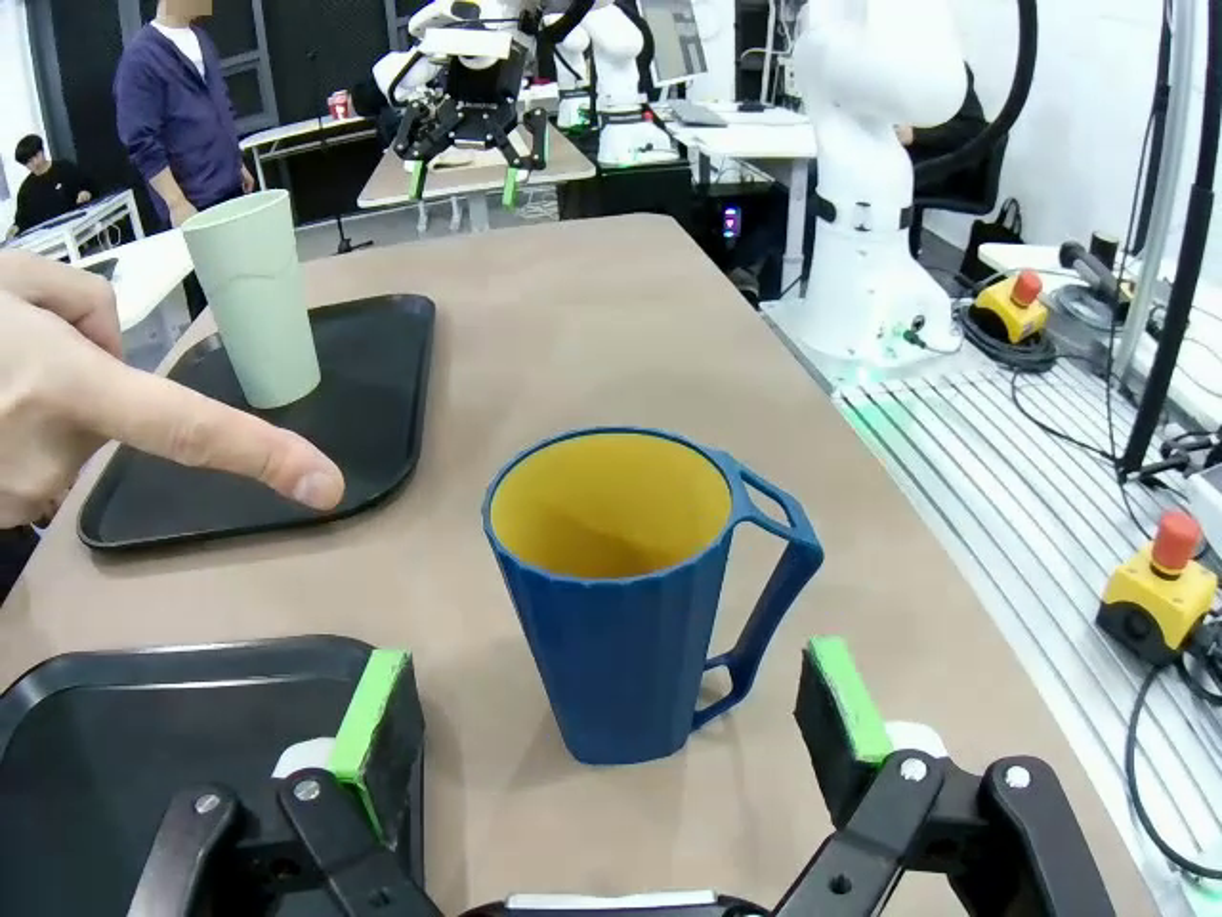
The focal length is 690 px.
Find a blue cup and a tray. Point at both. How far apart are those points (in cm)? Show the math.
Blue cup: pixel (608, 524), depth ≈ 25.8 cm
Tray: pixel (363, 415), depth ≈ 47.8 cm
Difference in the image plane ≈ 18.7 cm
Depth difference = 47.8 - 25.8 = 22.0 cm
Distance = sqrt(difference in the image plane^2 + depth difference^2) = sqrt(18.7^2 + 22.0^2) = 28.9 cm
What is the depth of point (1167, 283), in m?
0.867
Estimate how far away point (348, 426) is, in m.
0.466
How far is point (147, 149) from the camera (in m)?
1.575
